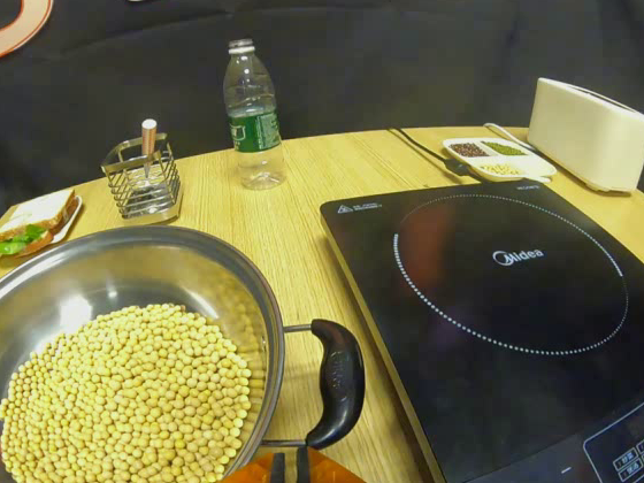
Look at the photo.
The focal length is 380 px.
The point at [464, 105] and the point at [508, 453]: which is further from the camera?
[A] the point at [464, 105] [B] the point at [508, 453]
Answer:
A
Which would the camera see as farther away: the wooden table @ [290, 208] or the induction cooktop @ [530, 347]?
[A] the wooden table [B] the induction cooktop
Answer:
A
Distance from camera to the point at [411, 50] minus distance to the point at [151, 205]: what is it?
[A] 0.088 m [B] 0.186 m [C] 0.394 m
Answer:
B
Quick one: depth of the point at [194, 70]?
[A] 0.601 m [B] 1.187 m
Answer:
A
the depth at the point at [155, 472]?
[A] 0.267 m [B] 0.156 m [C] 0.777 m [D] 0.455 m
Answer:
B
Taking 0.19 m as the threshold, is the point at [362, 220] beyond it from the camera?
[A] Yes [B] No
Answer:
A
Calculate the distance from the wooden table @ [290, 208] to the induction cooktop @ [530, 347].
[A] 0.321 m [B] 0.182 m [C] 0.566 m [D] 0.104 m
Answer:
A
